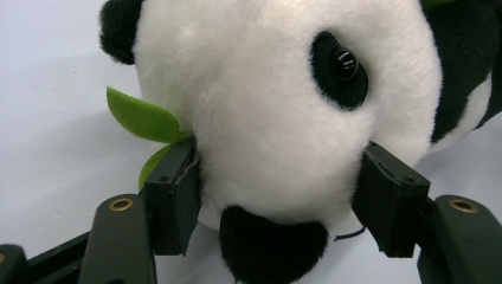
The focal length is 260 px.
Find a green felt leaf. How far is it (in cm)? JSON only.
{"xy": [147, 121], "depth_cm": 8.3}
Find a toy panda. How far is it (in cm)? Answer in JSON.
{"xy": [291, 79], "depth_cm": 8.7}
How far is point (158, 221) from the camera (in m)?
0.069
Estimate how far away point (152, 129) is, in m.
0.086
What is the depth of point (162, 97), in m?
0.090
